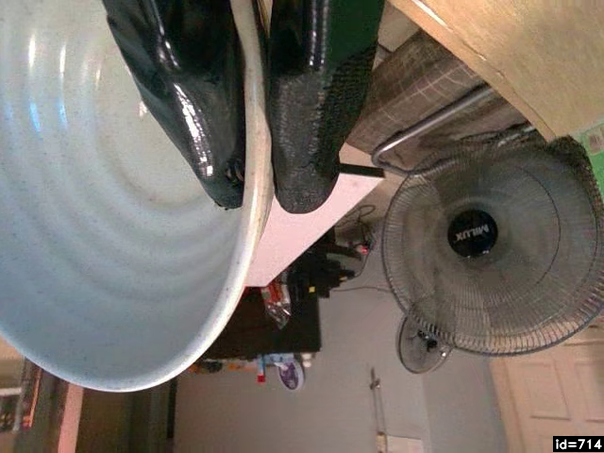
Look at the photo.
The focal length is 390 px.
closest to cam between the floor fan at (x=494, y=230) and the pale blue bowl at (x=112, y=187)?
The pale blue bowl.

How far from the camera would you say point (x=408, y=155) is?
962 mm.

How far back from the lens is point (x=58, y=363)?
115 mm.

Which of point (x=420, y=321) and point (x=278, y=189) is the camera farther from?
Point (x=420, y=321).

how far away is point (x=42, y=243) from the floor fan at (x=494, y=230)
757 mm.

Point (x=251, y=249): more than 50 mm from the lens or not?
Yes.

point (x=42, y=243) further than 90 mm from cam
Yes.

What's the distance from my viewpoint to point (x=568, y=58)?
324 mm.

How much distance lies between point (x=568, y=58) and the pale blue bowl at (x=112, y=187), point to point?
371 mm.

